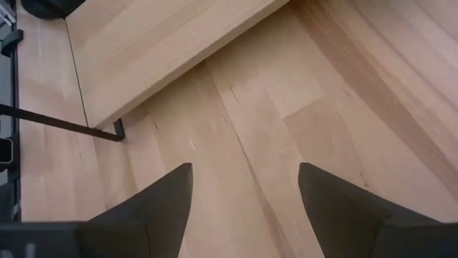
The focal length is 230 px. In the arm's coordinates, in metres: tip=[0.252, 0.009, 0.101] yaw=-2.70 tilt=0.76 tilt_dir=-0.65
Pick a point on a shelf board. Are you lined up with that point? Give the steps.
Shelf board: at (143, 49)
Where the gripper would land if lowered vertically: (290, 186)
Error right in the image ≈ -0.138 m
Error up in the image ≈ 0.146 m
Image right, in the arm's axes = (cos(yaw), sin(yaw)) = (cos(-2.70), sin(-2.70)) = (-0.904, -0.427)
Image up, in the arm's axes = (-sin(yaw), cos(yaw)) = (0.427, -0.904)
Move = error right * image right + error up * image up = -0.138 * (-0.904, -0.427) + 0.146 * (0.427, -0.904) = (0.187, -0.073) m
Target = tip + move = (0.252, 0.009) + (0.187, -0.073) = (0.439, -0.064) m
Length of the move = sqrt(0.187^2 + (-0.073)^2) = 0.201 m
Lined up (within 0.02 m)? 0.201 >= 0.02, so no
